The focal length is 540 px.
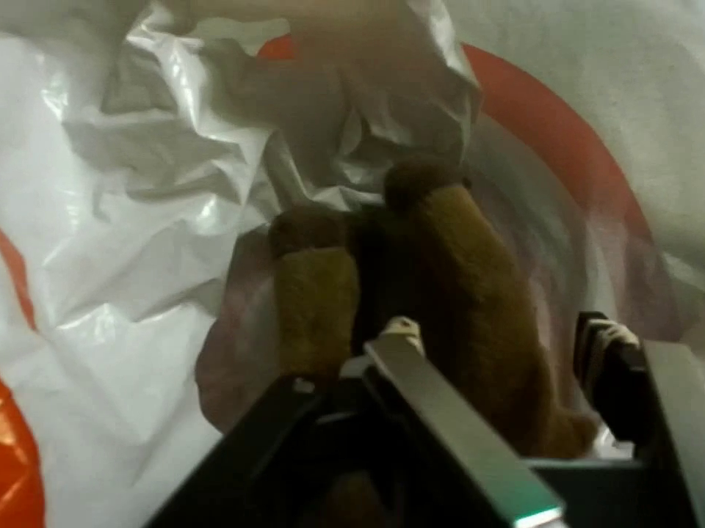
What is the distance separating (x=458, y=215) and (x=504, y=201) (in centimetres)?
6.1

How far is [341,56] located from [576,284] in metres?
0.130

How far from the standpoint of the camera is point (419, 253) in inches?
6.93

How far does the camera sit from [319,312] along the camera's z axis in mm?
165

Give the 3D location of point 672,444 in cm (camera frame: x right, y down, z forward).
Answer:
(5.6, 3.2, 9.0)

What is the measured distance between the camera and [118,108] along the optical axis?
0.201 meters

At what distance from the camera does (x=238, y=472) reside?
0.286ft

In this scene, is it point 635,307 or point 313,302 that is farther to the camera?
point 635,307

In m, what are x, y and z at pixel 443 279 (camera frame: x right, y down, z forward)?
(0.029, 0.005, 0.169)

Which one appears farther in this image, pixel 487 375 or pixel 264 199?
pixel 264 199

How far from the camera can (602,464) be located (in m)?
0.091

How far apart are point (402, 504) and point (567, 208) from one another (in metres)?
0.157

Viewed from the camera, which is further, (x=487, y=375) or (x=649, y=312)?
(x=649, y=312)

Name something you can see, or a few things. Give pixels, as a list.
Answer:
- toy [474, 257]

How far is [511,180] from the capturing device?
8.86 inches

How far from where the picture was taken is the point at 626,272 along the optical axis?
210mm

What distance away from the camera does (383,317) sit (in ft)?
0.590

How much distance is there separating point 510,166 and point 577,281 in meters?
0.056
